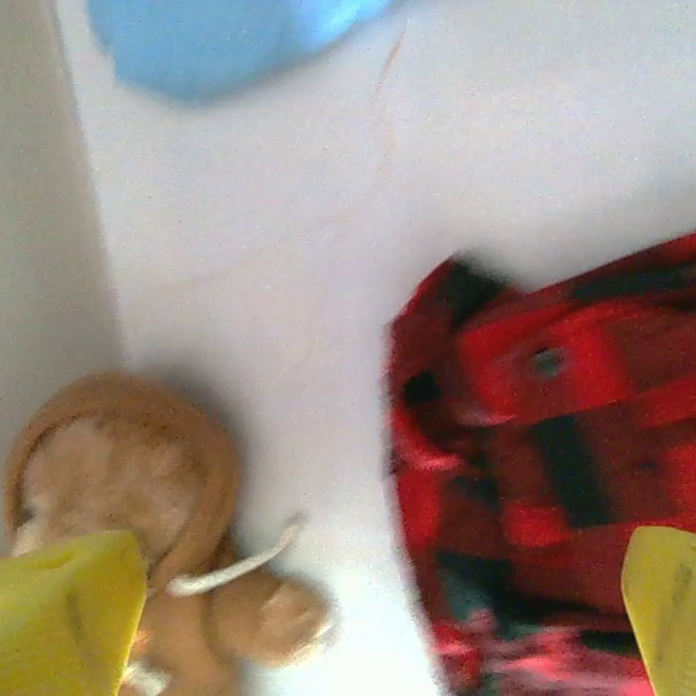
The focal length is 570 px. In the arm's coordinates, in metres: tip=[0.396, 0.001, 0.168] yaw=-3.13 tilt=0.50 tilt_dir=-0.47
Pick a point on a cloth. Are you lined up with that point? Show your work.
Cloth: pixel (657, 387)
Going straight down, the gripper lands at: (532, 376)
Gap right in the picture ≈ 0.039 m
Gap up in the picture ≈ 0.000 m
Picture right, in the arm's axes = (cos(yaw), sin(yaw)) = (cos(-3.13), sin(-3.13)) = (-1.000, -0.012)
Picture up, in the arm's axes = (-sin(yaw), cos(yaw)) = (0.012, -1.000)
Move = gap right × picture right + gap up × picture up = 0.039 × (-1.000, -0.012) + 0.000 × (0.012, -1.000) = (-0.039, 0.000) m
Goal = tip + move = (0.396, 0.001) + (-0.039, 0.000) = (0.357, 0.001) m
Length of the move = √((-0.039)² + 0.000²) = 0.039 m
Lined up (within 0.02 m)? 0.039 ≥ 0.02, so no
